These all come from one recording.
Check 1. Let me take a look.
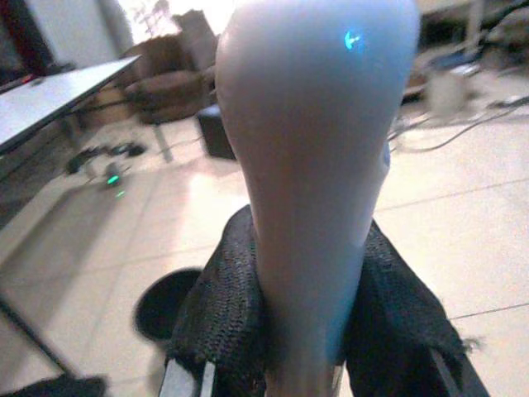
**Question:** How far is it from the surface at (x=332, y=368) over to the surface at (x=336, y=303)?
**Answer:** approx. 19 mm

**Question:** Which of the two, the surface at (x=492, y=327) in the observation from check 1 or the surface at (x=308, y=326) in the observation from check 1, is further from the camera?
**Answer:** the surface at (x=492, y=327) in the observation from check 1

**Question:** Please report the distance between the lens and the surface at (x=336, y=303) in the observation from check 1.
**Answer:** approx. 61 mm

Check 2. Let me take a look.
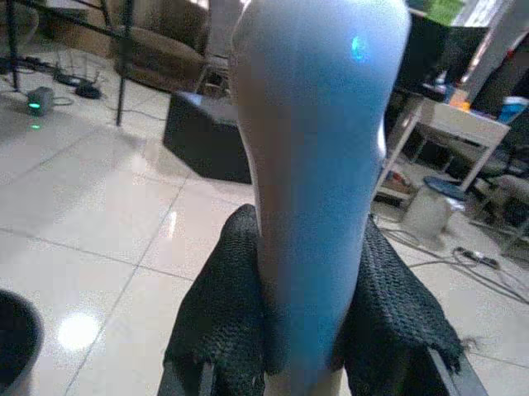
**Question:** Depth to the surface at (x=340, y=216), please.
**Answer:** approx. 55 mm

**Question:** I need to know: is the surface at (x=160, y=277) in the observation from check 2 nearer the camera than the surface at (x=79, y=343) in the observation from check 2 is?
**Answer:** no

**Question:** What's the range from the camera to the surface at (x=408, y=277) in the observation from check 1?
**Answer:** approx. 64 mm

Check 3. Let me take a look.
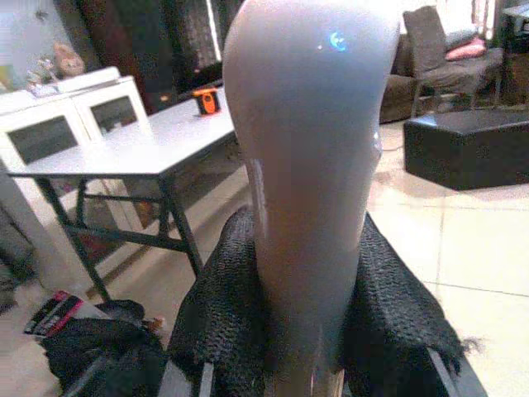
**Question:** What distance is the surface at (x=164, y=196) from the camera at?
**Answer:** approx. 737 mm

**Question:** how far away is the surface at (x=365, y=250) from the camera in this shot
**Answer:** approx. 67 mm

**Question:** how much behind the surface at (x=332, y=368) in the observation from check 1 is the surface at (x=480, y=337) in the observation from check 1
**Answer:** approx. 777 mm

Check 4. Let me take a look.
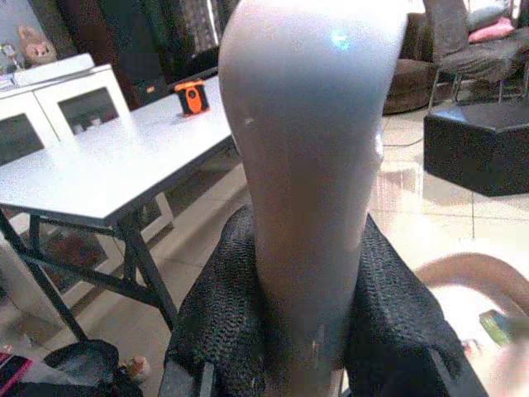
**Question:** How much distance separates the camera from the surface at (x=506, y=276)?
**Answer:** approx. 540 mm

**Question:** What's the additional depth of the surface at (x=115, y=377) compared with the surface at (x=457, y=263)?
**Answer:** approx. 291 mm

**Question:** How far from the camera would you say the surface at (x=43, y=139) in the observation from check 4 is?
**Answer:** approx. 1208 mm

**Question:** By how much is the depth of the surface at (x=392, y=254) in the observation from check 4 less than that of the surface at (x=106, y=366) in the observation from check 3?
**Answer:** 725 mm

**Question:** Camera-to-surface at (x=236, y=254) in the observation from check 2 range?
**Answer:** approx. 66 mm

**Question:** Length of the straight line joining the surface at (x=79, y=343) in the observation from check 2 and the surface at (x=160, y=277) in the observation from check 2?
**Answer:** approx. 265 mm

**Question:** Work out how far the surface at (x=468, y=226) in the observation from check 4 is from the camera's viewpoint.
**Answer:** approx. 1220 mm

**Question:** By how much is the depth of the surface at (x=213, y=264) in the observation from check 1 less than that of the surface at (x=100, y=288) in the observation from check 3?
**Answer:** 1109 mm

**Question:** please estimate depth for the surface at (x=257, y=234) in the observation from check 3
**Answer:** approx. 61 mm

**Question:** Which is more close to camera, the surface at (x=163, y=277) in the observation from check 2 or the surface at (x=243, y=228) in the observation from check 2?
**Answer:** the surface at (x=243, y=228) in the observation from check 2

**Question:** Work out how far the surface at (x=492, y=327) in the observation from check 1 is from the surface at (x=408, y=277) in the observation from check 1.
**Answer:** approx. 1017 mm

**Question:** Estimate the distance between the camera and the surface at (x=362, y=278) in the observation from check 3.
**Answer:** approx. 63 mm

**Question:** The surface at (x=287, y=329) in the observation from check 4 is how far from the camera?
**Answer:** approx. 63 mm

